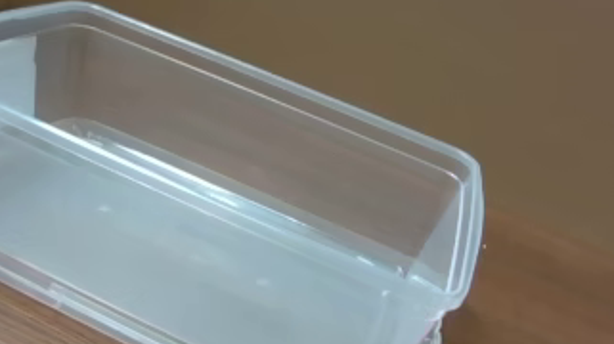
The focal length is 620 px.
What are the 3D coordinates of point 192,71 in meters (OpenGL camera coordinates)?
(-0.086, 0.075, -0.465)

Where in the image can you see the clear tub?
(178,222)

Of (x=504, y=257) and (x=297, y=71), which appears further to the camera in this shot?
(x=297, y=71)

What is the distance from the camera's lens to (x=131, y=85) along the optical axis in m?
0.49

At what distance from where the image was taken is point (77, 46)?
47.6 cm

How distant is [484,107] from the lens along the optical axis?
1.942ft

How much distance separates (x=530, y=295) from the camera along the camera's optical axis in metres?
0.50

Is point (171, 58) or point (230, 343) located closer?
point (230, 343)

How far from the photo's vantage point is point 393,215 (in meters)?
0.46

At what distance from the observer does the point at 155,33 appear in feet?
1.53

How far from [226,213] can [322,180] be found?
20.1 centimetres

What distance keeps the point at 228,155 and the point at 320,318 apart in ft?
0.73

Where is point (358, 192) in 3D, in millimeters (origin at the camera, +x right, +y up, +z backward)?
(37, -15, -459)

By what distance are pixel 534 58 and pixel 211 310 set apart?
0.39m

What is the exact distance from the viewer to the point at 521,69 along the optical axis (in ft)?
1.87

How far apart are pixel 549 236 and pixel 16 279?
0.48 meters

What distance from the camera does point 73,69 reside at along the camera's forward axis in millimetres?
484

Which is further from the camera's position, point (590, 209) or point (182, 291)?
point (590, 209)
